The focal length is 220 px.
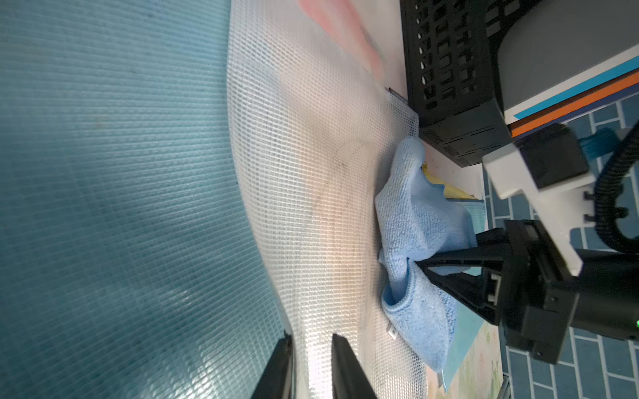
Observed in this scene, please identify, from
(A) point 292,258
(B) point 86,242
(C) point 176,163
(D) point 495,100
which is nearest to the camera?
(B) point 86,242

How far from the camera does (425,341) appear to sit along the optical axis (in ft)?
0.696

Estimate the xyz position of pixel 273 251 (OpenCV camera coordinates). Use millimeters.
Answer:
(-24, 22, 134)

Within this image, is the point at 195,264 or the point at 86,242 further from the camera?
the point at 195,264

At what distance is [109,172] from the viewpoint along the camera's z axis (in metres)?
0.087

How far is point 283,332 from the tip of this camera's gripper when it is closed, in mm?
48

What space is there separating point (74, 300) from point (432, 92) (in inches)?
14.41

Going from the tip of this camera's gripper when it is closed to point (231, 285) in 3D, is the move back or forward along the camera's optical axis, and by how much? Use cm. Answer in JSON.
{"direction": "forward", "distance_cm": 2.1}

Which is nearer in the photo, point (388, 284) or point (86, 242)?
point (86, 242)

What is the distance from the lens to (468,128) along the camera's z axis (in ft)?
1.002

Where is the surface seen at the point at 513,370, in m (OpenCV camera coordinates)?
(0.559, 0.408, 0.618)

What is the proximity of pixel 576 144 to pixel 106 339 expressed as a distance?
0.262 m

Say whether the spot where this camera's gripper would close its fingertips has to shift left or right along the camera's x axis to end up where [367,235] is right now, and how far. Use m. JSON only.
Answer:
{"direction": "right", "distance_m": 0.050}

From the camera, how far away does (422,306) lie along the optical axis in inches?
7.78

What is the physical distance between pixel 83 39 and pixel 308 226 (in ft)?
0.426

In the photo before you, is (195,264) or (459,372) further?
(459,372)

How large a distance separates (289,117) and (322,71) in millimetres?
60

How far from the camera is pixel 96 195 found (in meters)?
0.084

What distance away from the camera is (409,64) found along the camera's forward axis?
0.308 m

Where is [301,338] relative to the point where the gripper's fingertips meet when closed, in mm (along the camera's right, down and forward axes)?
(-7, 26, 50)

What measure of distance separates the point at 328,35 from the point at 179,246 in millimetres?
192

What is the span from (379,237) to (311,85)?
0.140 m

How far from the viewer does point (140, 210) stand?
93mm

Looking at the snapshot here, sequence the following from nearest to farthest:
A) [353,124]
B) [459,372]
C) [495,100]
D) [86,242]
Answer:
[86,242]
[353,124]
[495,100]
[459,372]

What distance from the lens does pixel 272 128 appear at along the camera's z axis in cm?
13.8

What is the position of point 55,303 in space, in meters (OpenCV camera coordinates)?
(-0.087, 0.029, 0.075)

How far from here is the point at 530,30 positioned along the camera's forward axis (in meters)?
0.281
